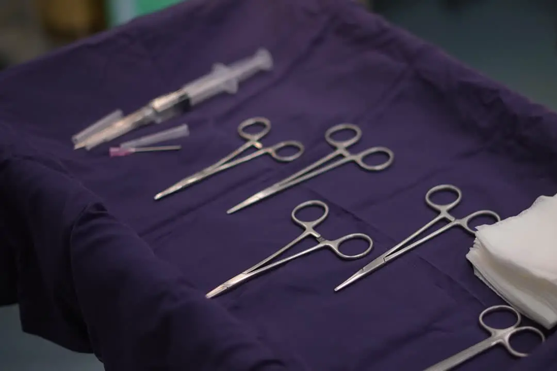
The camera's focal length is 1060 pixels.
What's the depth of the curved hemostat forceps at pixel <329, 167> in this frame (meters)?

0.781 m

